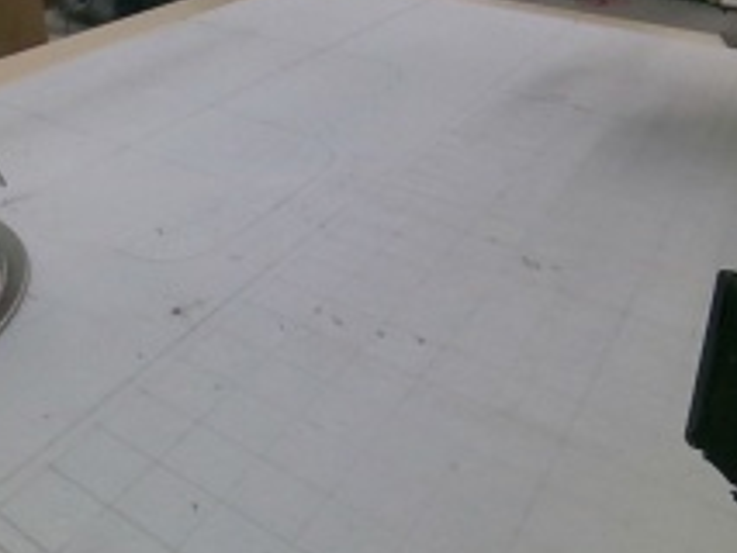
which one closer to camera, the spot at [596, 271] or the spot at [603, 454]?

spot at [603, 454]

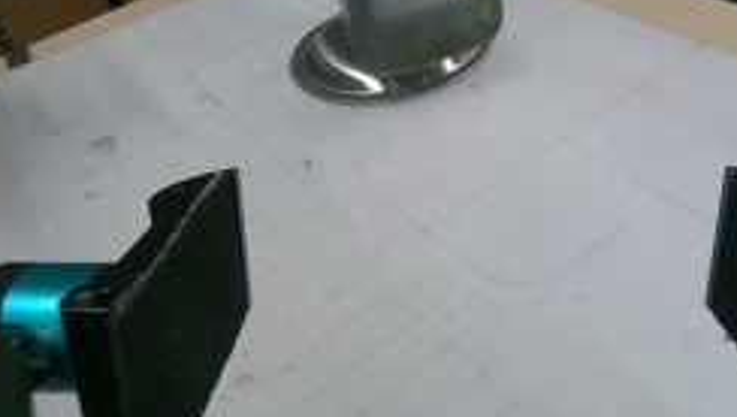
which one closer to camera, the spot at [693, 321] or the spot at [291, 67]?

spot at [693, 321]

